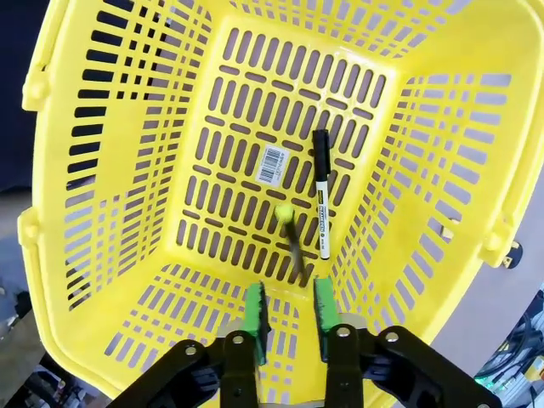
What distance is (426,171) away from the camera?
0.194 metres

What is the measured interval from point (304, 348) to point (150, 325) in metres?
0.151

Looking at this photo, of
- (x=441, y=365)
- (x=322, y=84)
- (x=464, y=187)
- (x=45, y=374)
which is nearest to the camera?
(x=441, y=365)

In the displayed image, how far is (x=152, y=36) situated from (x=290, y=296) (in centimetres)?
30.0

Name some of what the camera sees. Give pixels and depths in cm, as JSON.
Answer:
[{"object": "white marker", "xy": [322, 200], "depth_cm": 30.1}, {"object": "blurred black pen", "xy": [295, 246], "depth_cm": 33.0}, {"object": "basket", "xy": [103, 170], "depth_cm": 19.8}]

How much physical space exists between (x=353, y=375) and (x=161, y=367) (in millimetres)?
61

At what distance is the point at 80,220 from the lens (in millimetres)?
191

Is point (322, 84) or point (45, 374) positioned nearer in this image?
point (322, 84)

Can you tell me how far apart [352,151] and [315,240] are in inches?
4.01

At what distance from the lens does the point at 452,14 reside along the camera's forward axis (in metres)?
0.135

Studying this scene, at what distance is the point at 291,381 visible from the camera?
0.248 metres

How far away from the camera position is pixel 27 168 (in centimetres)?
29.3

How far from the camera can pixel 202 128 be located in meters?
0.306

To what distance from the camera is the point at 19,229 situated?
14.2 centimetres

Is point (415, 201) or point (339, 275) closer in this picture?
point (415, 201)

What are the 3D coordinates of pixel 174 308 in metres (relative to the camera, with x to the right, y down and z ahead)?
(-0.096, 0.102, 0.287)

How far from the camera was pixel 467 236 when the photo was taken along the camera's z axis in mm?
136

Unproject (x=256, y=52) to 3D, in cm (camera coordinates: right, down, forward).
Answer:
(-1.4, -15.0, 27.6)
